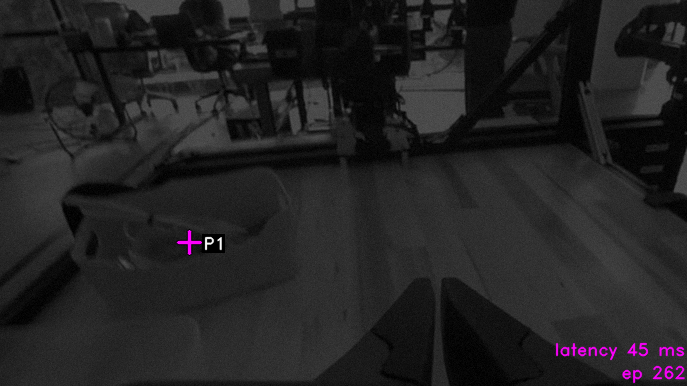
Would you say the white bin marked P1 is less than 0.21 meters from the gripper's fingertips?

no

